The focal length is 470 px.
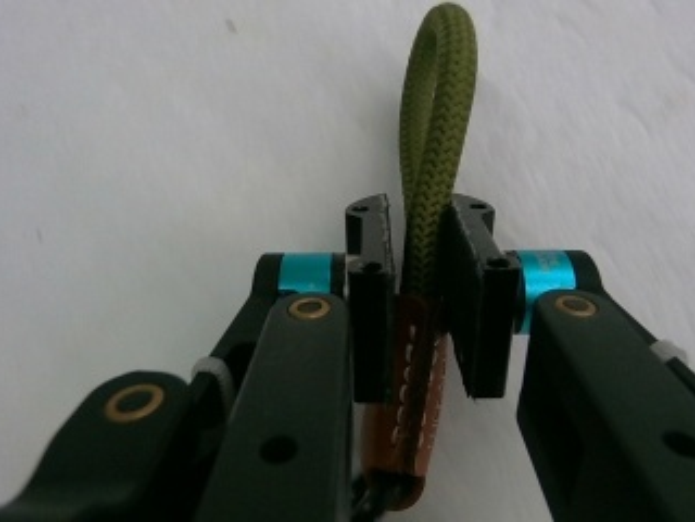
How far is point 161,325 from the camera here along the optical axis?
11.6cm

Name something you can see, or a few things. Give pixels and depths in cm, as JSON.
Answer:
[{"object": "white mat", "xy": [135, 131], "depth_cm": 13.0}]

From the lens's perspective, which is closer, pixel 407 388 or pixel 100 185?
pixel 407 388

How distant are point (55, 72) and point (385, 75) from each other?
0.092m

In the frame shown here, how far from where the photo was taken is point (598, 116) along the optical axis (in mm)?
118

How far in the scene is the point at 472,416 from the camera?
4.05 inches

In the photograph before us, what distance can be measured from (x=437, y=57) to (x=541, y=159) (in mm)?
41

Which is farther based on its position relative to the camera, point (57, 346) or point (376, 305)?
point (57, 346)

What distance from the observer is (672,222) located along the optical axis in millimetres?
109

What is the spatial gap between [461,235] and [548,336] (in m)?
0.026

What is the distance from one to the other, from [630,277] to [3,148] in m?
0.165

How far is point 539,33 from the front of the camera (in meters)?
0.125

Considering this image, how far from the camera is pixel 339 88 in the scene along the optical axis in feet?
0.415

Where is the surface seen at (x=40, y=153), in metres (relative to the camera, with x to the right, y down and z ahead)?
(-0.082, -0.029, 0.131)

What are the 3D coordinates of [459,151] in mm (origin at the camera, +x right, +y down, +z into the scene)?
(23, -22, 95)

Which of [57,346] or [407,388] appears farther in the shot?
[57,346]

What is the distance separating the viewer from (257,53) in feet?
0.432

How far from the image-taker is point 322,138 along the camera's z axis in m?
0.123
